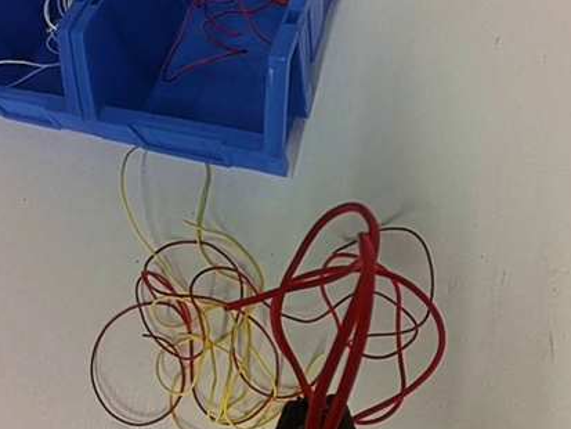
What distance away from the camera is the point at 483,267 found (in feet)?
1.028

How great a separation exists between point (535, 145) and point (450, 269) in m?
0.125

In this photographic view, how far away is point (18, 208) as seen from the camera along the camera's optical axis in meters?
0.367

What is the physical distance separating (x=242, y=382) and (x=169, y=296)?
0.260 feet

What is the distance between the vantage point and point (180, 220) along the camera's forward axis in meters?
0.348

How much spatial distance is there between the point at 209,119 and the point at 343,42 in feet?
0.432

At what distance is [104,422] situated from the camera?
30.5 cm

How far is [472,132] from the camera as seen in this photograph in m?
0.346

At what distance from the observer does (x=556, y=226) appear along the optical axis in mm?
316

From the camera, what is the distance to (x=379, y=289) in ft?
1.041

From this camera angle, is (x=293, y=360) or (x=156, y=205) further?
(x=156, y=205)

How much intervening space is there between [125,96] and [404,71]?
0.739ft

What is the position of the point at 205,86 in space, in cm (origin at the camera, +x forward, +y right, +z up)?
(38.1, -6.7, 10.5)

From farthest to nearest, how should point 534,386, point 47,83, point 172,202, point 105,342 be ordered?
point 47,83 → point 172,202 → point 105,342 → point 534,386

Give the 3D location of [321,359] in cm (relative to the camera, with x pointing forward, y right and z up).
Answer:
(30.6, 2.3, -9.6)

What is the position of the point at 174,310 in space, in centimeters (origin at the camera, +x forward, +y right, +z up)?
(32.8, -7.8, -6.8)

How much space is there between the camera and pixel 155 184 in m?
0.359

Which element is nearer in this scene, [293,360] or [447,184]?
[293,360]

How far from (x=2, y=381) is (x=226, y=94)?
0.978ft

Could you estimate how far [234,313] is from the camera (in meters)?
0.322

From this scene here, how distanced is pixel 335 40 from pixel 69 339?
1.061 feet

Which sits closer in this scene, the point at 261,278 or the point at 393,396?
the point at 393,396

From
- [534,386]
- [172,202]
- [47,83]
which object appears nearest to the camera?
[534,386]
